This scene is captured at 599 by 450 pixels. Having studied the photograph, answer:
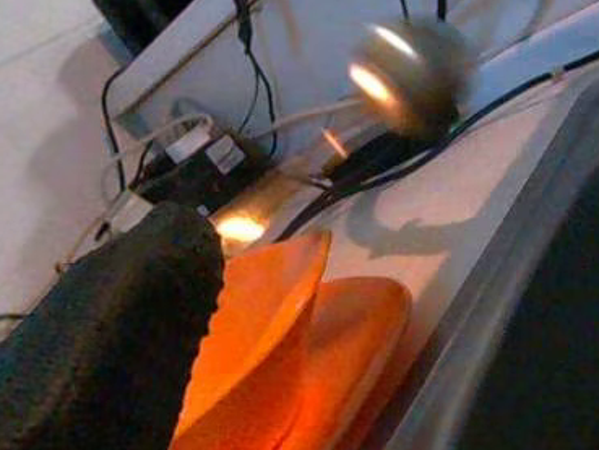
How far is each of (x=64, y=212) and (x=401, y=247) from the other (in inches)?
22.50

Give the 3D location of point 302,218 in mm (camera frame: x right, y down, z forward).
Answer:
(4, -6, 562)

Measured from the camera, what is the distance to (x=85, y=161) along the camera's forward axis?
88.8cm

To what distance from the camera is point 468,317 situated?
0.947 ft

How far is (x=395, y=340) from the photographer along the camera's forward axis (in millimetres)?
272

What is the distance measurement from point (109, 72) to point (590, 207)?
76.3 cm

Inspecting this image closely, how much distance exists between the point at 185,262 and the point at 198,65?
70.5 cm

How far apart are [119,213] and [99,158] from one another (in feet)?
0.584

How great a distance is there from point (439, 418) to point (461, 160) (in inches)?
10.55

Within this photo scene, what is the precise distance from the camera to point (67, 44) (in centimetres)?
90.7

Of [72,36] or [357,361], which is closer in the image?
[357,361]

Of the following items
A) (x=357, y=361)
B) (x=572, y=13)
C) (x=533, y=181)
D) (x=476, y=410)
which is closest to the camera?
(x=476, y=410)

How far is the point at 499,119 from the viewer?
19.43 inches

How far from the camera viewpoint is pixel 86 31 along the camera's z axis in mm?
925

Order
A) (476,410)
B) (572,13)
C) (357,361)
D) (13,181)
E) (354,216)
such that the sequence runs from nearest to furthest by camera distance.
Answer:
(476,410)
(357,361)
(572,13)
(354,216)
(13,181)

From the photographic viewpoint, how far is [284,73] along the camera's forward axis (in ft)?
2.207

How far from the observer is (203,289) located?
93 millimetres

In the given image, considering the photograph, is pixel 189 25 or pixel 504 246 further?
pixel 189 25

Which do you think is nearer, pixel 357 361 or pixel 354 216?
pixel 357 361

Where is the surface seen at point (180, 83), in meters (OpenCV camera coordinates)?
(-0.142, -0.174, 0.807)

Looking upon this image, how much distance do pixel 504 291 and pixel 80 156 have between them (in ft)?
2.346

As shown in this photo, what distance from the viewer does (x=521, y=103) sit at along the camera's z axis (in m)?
0.486

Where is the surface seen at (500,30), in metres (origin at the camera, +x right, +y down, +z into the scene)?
(0.163, -0.159, 0.500)
